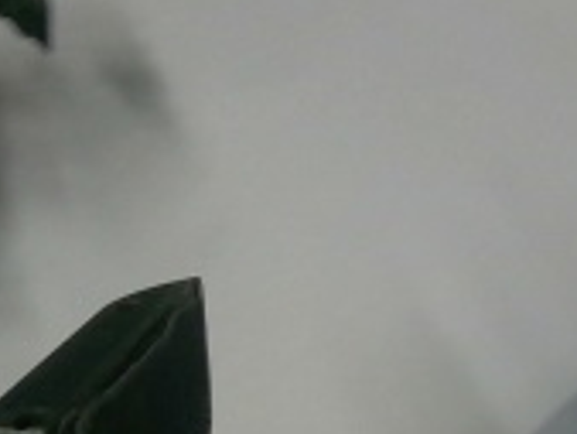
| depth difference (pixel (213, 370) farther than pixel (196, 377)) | 6.9 inches |
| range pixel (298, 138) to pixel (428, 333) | 4.6 inches |
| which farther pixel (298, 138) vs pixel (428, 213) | pixel (298, 138) |
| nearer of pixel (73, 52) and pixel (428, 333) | pixel (428, 333) |
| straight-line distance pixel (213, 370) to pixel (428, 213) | 3.9 inches |
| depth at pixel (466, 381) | 9.2 inches |
